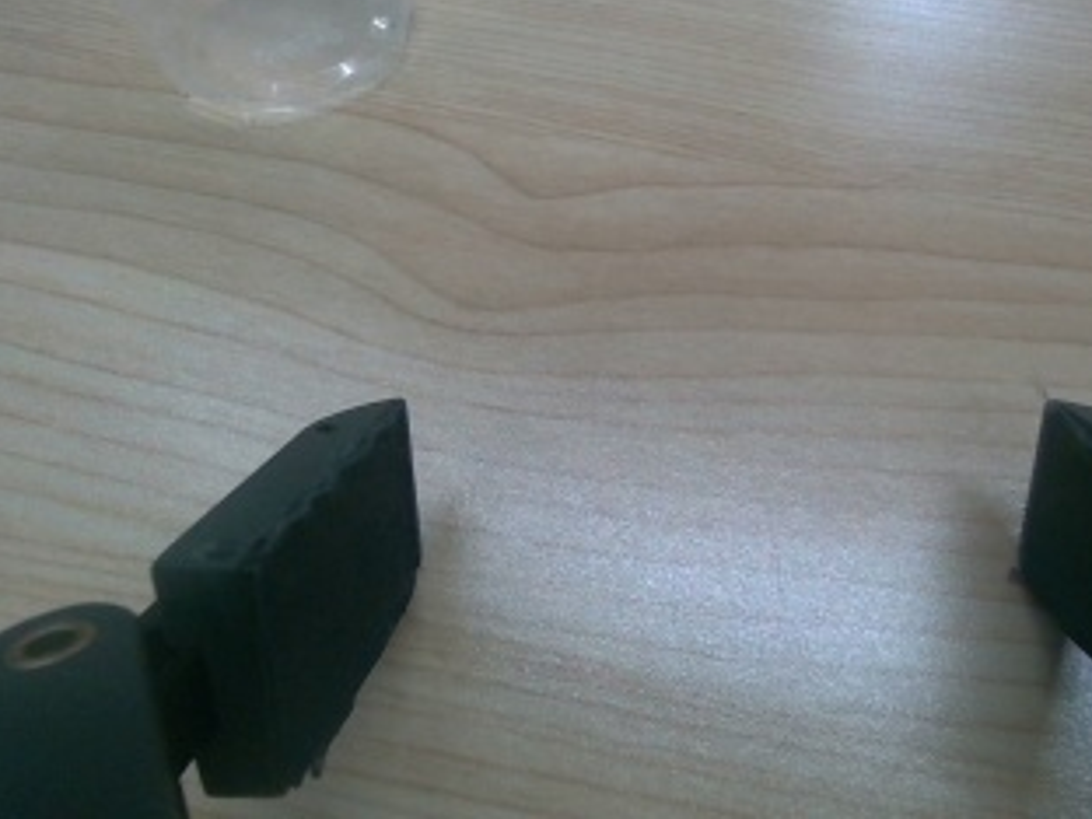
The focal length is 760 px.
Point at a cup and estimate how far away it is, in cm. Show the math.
Position in the image: (274, 40)
Opposite edges: (152, 52), (404, 52)
Span in pixels = 404 − 152 = 252 px
True span ≈ 5.1 cm
Distance = focal length × true span / span in pixels = 760 × 5.1 / 252 = 15.4 cm
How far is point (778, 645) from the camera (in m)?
0.097
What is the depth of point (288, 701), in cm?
6.3
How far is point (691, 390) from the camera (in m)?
0.115
